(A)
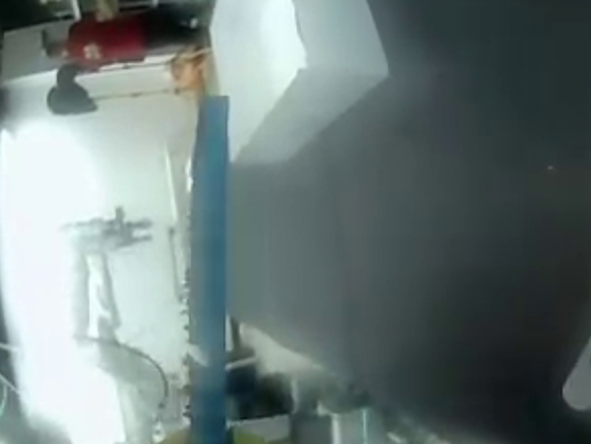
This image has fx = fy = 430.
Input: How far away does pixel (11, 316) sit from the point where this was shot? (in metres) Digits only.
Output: 3.67
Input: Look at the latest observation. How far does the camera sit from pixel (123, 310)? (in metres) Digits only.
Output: 4.05
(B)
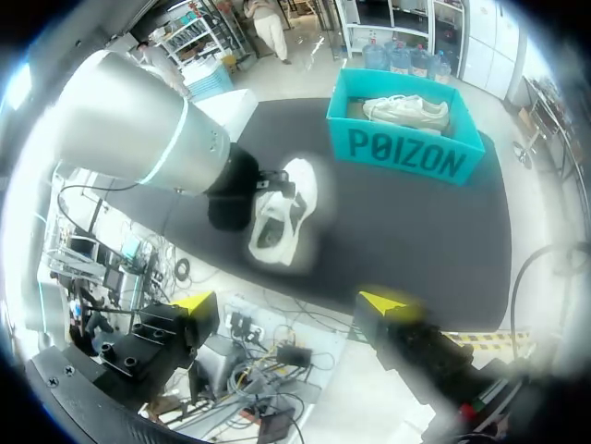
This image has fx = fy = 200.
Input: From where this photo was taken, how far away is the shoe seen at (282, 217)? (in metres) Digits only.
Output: 0.43
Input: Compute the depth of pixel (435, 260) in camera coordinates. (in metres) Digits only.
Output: 0.36
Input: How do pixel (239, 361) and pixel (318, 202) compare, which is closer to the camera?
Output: pixel (318, 202)
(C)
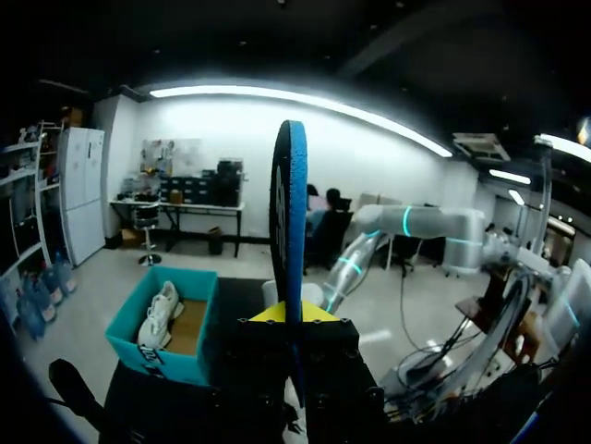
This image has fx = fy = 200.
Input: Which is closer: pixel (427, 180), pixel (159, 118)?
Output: pixel (159, 118)
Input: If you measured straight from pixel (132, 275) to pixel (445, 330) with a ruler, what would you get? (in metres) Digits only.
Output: 3.80
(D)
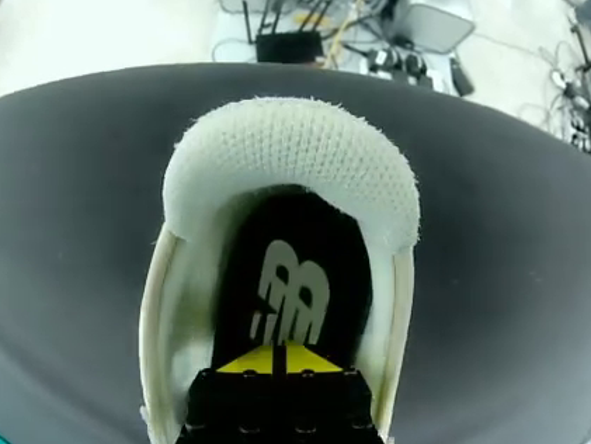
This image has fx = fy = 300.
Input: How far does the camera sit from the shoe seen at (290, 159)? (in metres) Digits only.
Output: 0.07
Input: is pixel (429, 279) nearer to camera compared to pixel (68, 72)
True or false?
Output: true
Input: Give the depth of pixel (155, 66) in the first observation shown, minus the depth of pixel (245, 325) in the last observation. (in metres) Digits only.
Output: 4.47
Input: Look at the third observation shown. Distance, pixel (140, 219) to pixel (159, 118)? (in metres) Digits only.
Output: 1.87
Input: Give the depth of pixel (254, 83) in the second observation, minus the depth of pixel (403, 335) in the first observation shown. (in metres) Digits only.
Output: 1.76
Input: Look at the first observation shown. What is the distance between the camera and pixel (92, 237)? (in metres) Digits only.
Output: 1.55
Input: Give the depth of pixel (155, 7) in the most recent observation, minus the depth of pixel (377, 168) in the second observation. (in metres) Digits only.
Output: 0.38
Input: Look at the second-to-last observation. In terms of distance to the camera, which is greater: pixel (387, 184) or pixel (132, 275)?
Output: pixel (387, 184)
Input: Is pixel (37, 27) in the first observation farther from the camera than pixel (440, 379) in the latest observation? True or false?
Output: true
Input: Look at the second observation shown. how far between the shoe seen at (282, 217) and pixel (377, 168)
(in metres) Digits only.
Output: 0.30
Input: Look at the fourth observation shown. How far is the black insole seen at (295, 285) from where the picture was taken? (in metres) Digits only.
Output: 0.11
